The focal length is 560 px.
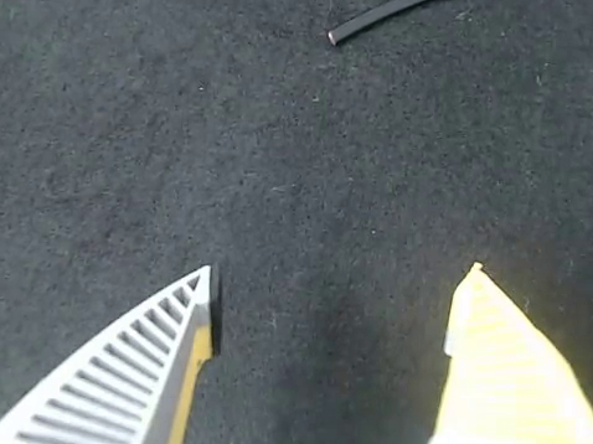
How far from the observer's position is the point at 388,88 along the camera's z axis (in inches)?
7.37

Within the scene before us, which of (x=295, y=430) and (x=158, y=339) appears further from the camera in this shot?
(x=295, y=430)

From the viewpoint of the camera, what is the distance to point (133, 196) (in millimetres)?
174

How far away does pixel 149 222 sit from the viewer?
17.2 centimetres

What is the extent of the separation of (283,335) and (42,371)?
2.75 inches

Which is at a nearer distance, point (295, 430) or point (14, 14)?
point (295, 430)

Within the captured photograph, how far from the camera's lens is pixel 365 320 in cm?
16.6

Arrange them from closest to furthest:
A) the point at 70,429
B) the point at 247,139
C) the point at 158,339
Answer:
the point at 70,429 → the point at 158,339 → the point at 247,139

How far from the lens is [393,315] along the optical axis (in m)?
0.17

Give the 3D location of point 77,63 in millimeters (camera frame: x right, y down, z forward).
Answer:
(-76, -55, 188)

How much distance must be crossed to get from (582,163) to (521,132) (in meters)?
0.02

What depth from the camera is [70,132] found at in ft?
0.59

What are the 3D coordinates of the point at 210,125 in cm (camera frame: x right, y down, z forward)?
(-2.8, -3.2, 18.2)

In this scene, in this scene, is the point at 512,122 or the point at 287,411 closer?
the point at 287,411

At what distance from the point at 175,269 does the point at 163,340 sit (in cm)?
6.5

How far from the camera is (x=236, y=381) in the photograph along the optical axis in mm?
160

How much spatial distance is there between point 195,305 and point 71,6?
0.448 feet

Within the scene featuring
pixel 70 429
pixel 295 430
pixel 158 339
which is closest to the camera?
pixel 70 429

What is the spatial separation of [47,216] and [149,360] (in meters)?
0.09

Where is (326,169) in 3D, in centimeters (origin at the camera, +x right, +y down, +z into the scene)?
(1.0, -1.7, 17.9)

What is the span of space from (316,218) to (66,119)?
0.09 meters

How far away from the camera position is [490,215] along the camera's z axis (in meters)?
0.18

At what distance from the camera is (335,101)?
185mm
